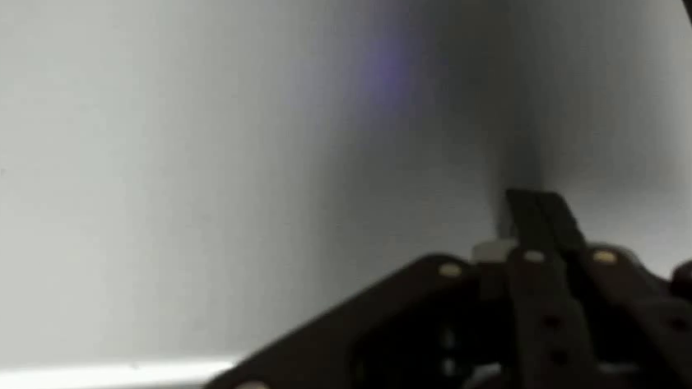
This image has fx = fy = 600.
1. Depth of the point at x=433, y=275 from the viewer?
11.6 centimetres
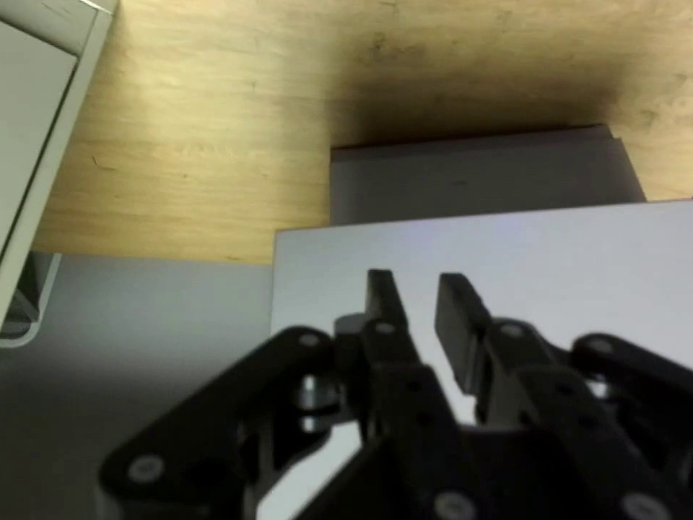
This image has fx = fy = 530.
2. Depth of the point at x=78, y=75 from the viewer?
50.7 centimetres
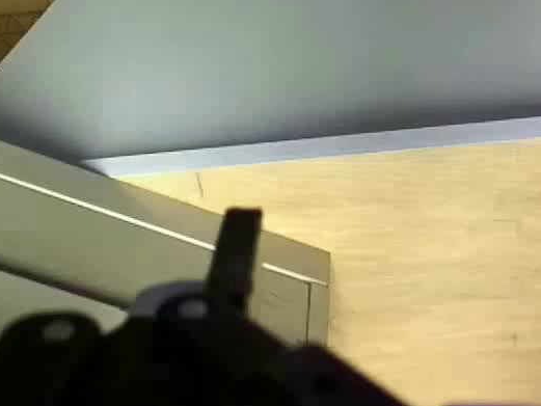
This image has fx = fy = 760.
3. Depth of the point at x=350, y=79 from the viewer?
68.4 centimetres
